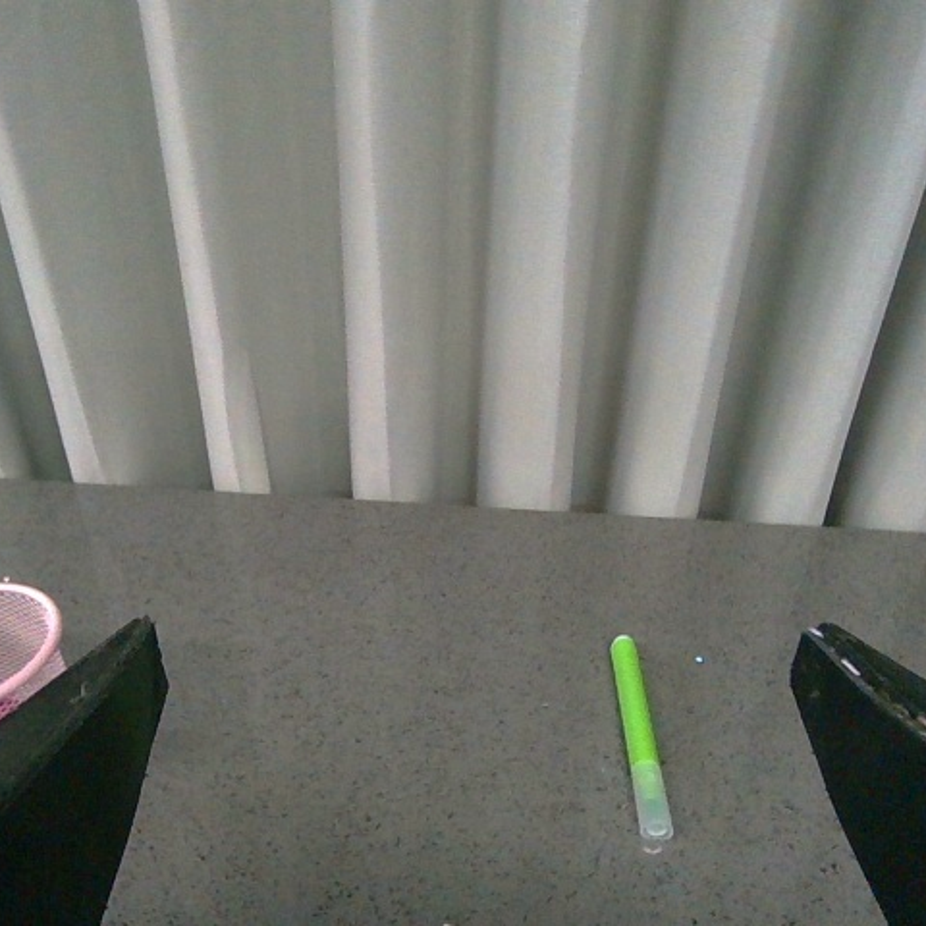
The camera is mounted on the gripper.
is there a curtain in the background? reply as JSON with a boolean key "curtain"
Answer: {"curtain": true}
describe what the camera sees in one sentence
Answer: A green marker with a clear translucent end lies on a speckled dark grey surface between two black gripper fingers, with a pink mesh container at the left edge and a pale grey curtain behind.
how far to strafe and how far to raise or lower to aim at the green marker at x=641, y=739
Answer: right: 11.8 centimetres; down: 25.7 centimetres
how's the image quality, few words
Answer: Somewhat grainy, dim, but usable
